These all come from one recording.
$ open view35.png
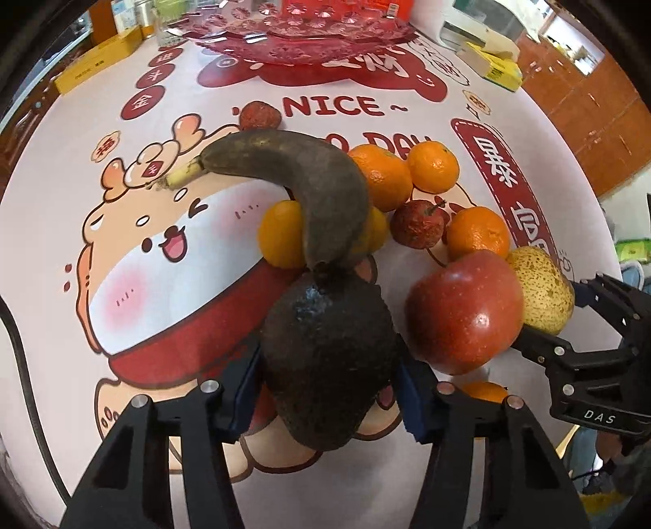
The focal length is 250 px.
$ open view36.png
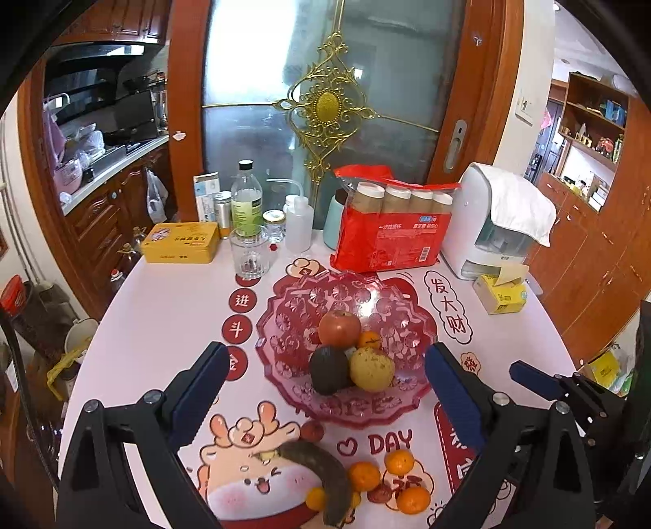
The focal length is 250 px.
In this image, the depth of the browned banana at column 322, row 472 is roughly 23.4 cm.
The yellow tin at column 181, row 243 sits 49.3 cm from the camera.
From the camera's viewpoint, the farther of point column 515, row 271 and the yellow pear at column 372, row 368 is point column 515, row 271.
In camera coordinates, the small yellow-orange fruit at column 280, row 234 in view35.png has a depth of 11.7 cm.
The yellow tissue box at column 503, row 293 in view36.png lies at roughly 50.0 cm from the camera.
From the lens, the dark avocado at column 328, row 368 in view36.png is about 32.6 cm away.
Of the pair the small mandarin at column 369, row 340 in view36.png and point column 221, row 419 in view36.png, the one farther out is the small mandarin at column 369, row 340 in view36.png.
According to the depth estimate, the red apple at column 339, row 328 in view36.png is 38.1 cm from the camera.
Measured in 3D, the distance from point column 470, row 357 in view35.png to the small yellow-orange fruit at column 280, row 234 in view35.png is 10.4 cm.
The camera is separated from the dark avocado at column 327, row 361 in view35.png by 8.0 cm.
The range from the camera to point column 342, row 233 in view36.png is 50.8 cm.
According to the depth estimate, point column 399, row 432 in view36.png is 31.1 cm from the camera.
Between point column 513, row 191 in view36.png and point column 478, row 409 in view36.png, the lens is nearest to point column 478, row 409 in view36.png.
